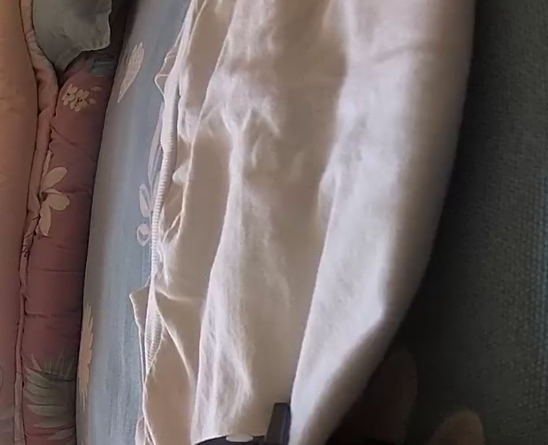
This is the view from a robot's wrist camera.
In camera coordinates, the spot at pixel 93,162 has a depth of 79.3 cm.
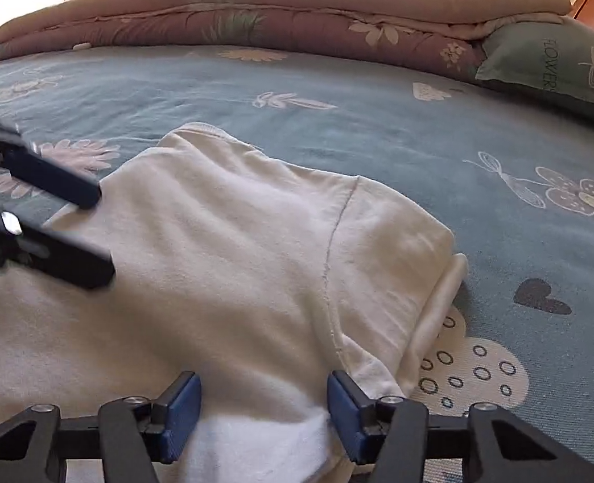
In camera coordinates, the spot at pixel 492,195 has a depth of 35.8 cm.
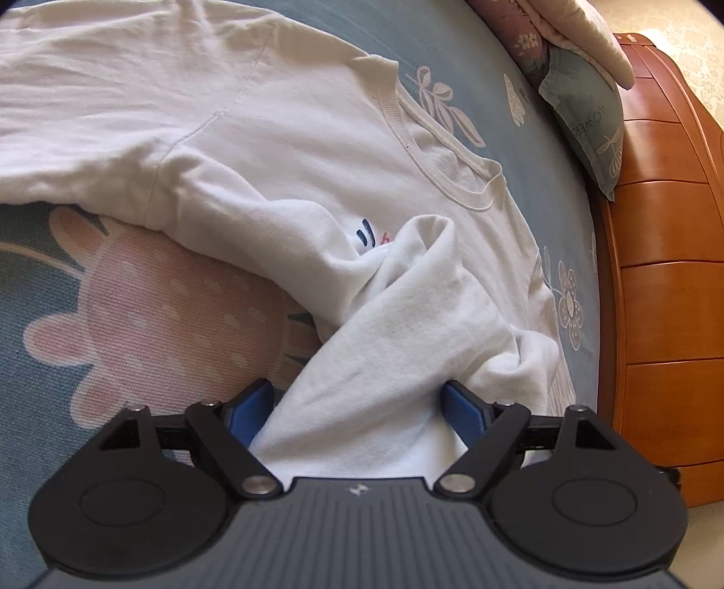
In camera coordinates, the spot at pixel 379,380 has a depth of 12.7 cm.
